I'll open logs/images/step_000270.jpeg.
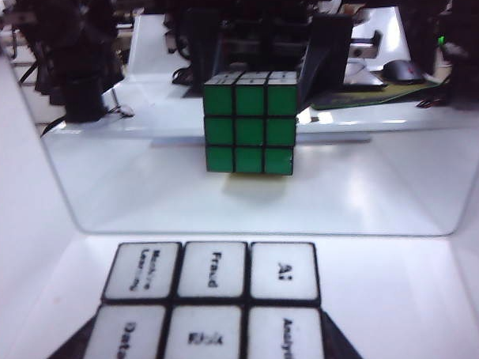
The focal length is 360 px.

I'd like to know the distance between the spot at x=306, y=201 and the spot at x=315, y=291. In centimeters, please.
12.1 centimetres
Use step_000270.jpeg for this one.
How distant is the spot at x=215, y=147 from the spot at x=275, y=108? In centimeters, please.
4.1 centimetres
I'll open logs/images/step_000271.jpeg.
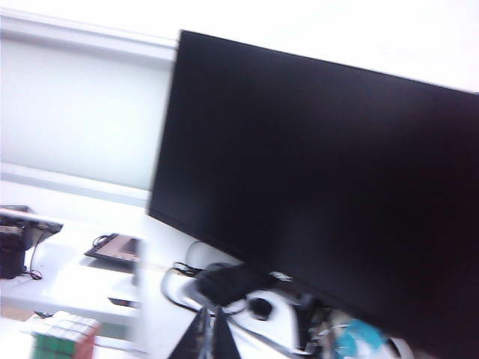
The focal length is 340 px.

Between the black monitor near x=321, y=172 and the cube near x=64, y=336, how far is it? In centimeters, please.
38.2 centimetres
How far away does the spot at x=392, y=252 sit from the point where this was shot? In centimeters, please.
43.2 centimetres
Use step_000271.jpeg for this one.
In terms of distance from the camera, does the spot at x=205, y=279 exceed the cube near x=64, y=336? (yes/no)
Yes
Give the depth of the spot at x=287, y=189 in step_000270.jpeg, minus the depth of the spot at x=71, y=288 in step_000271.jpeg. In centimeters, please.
-33.9 centimetres
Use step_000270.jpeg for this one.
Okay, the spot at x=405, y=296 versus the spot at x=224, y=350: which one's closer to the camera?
The spot at x=224, y=350
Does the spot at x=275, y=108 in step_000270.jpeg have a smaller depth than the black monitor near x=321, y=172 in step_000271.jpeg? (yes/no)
Yes
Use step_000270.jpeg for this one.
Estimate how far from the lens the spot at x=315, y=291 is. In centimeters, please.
9.0 centimetres
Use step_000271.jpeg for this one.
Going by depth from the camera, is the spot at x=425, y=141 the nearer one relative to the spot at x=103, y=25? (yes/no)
Yes
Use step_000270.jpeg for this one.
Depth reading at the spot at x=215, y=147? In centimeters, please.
20.5 centimetres
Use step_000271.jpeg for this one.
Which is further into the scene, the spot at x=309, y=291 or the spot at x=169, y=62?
The spot at x=169, y=62
